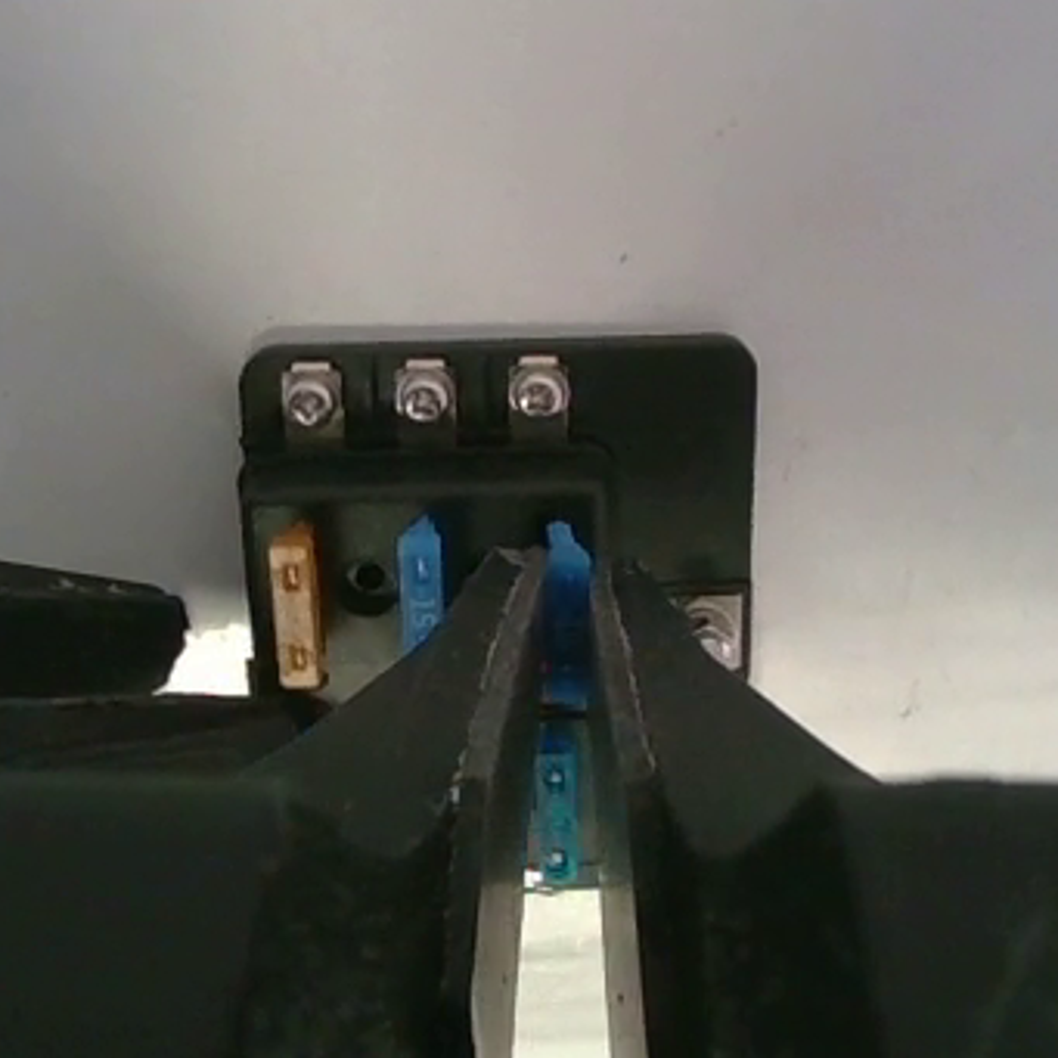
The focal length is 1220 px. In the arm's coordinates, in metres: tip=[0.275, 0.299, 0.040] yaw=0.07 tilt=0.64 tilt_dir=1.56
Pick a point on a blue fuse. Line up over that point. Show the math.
Blue fuse: at (566, 594)
Going straight down, the gripper lands at: (539, 580)
Offset right in the picture ≈ 0.003 m
Offset up in the picture ≈ 0.001 m
Picture right, in the arm's axes = (cos(yaw), sin(yaw)) = (cos(0.07), sin(0.07)) = (0.998, 0.070)
Picture up, in the arm's axes = (-sin(yaw), cos(yaw)) = (-0.070, 0.998)
Move = offset right × picture right + offset up × picture up = 0.003 × (0.998, 0.070) + 0.001 × (-0.070, 0.998) = (0.003, 0.001) m
New position = tip + move = (0.275, 0.299) + (0.003, 0.001) = (0.278, 0.300) m
Distance to move = √(0.003² + 0.001²) = 0.003 m
Lined up to begin with (within 0.02 m)? 0.003 < 0.02, so yes
